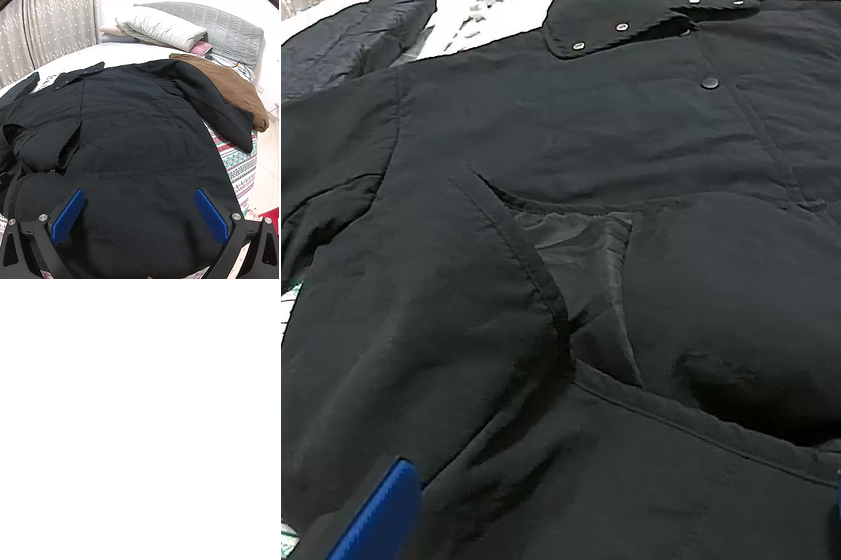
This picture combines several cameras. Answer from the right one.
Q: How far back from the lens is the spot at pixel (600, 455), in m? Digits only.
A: 0.146
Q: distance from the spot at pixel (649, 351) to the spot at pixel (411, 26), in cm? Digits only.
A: 51.8
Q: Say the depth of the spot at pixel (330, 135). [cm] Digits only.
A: 35.5
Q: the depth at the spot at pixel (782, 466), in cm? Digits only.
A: 12.3
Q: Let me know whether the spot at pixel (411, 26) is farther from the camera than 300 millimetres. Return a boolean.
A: true
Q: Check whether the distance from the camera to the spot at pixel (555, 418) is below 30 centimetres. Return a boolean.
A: true
